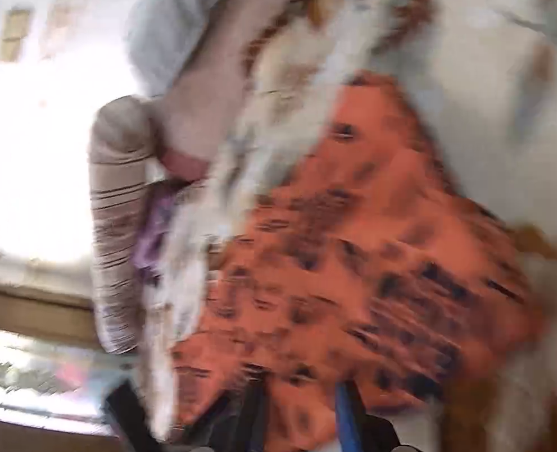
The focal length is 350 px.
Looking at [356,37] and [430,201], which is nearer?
[430,201]

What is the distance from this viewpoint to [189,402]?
0.435 meters

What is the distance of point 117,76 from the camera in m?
0.858

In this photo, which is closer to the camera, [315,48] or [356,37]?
[356,37]

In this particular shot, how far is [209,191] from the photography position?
700 millimetres

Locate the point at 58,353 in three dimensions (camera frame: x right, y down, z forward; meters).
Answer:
(-0.888, 0.454, 1.102)

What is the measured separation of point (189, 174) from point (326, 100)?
491 mm

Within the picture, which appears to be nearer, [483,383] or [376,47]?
[483,383]

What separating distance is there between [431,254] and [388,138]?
4.04 inches

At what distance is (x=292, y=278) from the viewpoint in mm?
280

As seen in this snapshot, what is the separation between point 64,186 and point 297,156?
40.40 inches

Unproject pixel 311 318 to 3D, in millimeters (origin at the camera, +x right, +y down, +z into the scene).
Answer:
(24, 67, 246)

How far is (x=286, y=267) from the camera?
292 mm

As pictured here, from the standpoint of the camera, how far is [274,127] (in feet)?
1.575

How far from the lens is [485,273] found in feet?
0.473

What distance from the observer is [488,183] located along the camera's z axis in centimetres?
17.0

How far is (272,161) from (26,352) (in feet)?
4.137

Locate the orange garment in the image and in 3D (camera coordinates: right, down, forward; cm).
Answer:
(347, 239), at (4.7, 0.9, 23.3)
